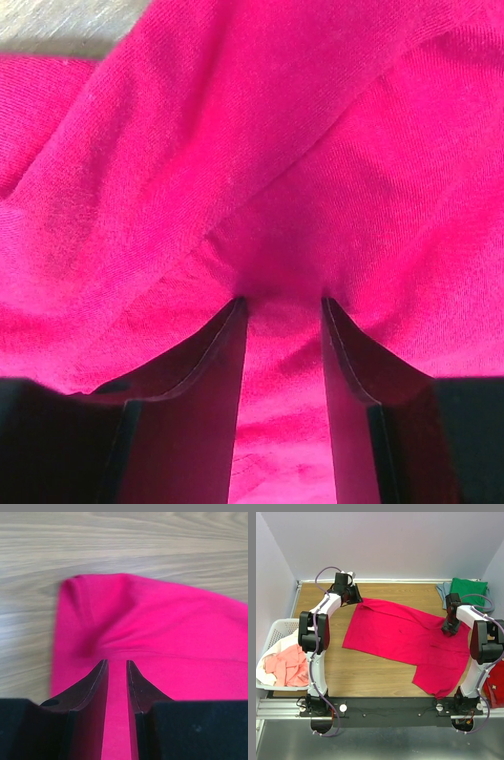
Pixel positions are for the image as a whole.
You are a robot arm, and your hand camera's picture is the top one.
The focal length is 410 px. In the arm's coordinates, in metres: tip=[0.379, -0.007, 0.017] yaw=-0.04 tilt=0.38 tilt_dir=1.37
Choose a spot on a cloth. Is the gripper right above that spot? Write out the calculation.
Cloth: pixel (380, 157)
Spot straight below the gripper: (282, 308)
Offset right in the picture ≈ 0.029 m
Offset up in the picture ≈ 0.056 m
Picture right, in the arm's axes = (cos(yaw), sin(yaw)) = (cos(-0.04), sin(-0.04)) = (0.999, -0.040)
Picture up, in the arm's axes = (-sin(yaw), cos(yaw)) = (0.040, 0.999)
Move = offset right × picture right + offset up × picture up = 0.029 × (0.999, -0.040) + 0.056 × (0.040, 0.999) = (0.031, 0.055) m
New position = tip + move = (0.379, -0.007) + (0.031, 0.055) = (0.410, 0.048) m
Length of the move = √(0.031² + 0.055²) = 0.063 m
Lined up (within 0.02 m)? 0.063 ≥ 0.02, so no
